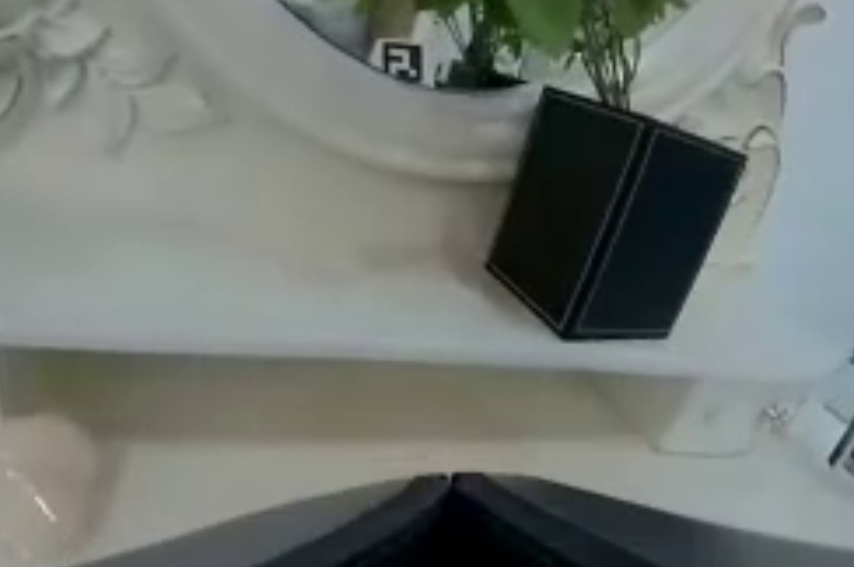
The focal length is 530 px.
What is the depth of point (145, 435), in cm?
23.3
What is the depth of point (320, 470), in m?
0.251
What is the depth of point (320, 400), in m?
0.300
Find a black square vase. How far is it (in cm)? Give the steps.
Pixel: (617, 201)
Endpoints: (573, 338), (646, 118)
Size in the image = sqrt((646 - 573)^2 + (338 - 118)^2) = 232 px
True size: about 11.4 cm
Depth = focal length * true size / size in the image = 530 * 11.4 / 232 = 26.0 cm
